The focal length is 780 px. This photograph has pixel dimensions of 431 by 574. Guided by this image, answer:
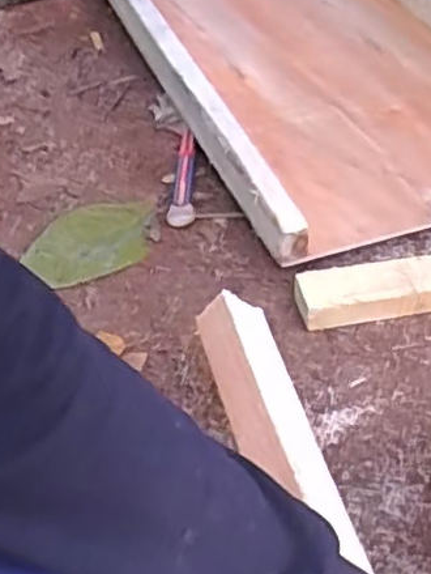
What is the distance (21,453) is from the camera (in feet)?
1.042

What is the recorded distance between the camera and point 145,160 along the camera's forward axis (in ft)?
3.462

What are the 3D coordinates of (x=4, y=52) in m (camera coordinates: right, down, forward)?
(-0.343, -0.382, 1.306)

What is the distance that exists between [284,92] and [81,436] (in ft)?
2.867

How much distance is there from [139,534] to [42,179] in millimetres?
768

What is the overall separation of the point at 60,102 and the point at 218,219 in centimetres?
37.5

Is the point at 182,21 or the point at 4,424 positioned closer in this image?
the point at 4,424

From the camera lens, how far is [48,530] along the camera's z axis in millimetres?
336

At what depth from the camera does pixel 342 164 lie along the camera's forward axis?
3.264 feet

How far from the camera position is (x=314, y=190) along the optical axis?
0.943m

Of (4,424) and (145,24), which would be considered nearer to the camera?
(4,424)

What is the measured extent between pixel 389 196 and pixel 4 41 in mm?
743

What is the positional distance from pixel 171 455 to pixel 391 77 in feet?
3.021

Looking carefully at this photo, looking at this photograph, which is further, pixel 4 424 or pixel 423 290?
pixel 423 290

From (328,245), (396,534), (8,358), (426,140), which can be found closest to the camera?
(8,358)

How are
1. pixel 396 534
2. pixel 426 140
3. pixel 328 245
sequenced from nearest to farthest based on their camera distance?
pixel 396 534, pixel 328 245, pixel 426 140

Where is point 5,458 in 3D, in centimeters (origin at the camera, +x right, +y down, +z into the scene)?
(-8.3, 6.8, 31.6)

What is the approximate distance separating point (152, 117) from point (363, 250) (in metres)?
0.404

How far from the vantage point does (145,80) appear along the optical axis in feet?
3.848

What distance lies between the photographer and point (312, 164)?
0.990m

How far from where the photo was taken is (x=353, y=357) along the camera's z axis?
2.659 ft

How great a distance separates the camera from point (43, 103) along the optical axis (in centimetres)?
118.8

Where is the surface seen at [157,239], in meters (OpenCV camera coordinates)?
(-0.069, -0.057, 0.951)
